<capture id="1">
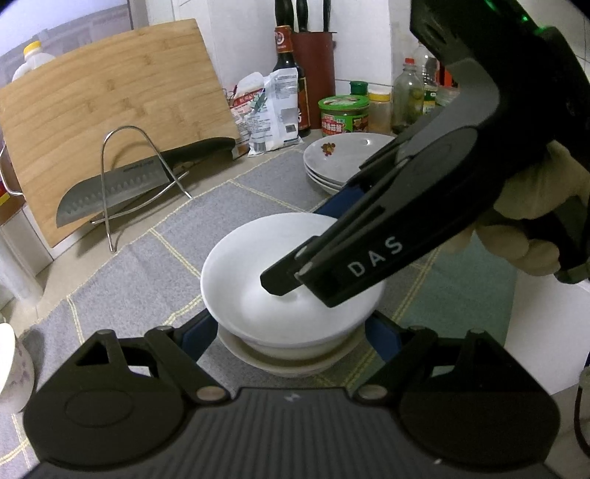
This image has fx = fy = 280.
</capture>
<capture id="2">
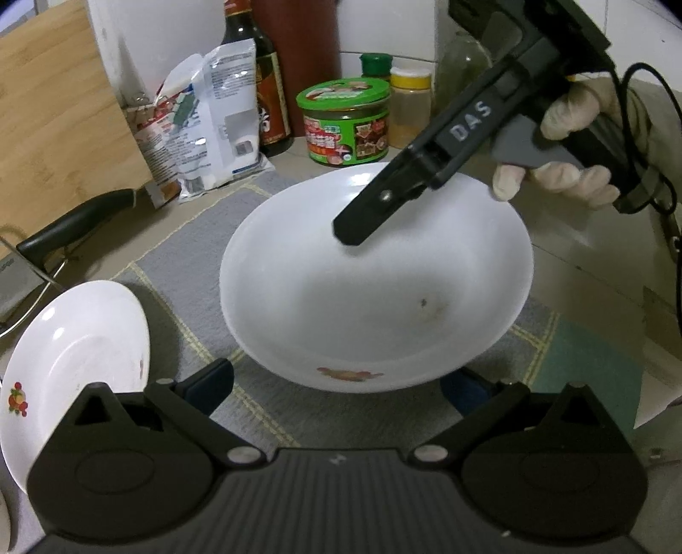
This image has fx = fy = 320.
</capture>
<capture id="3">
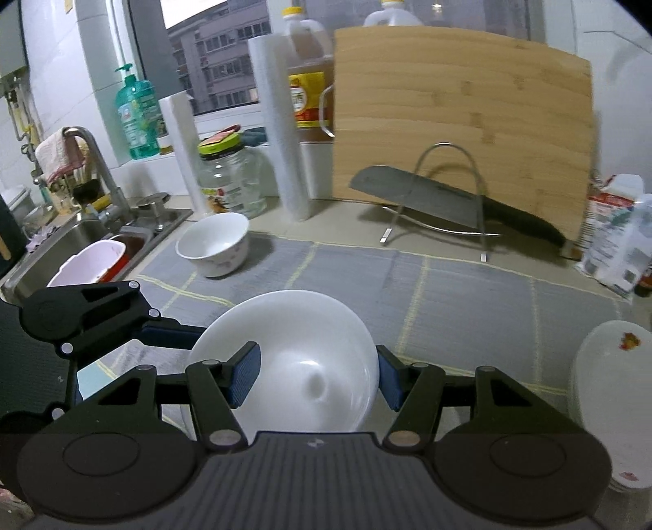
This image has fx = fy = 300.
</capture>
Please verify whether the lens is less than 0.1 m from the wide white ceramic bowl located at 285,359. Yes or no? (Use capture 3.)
No.
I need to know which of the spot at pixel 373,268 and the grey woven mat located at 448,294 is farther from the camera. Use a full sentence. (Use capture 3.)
Between the spot at pixel 373,268 and the grey woven mat located at 448,294, the one lying at greater depth is the spot at pixel 373,268.
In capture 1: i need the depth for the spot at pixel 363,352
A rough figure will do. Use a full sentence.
The camera is separated from the spot at pixel 363,352 by 0.20 m.
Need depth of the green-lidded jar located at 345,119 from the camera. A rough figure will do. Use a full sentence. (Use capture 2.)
Relative to the camera, the green-lidded jar located at 345,119 sits at a depth of 0.28 m.
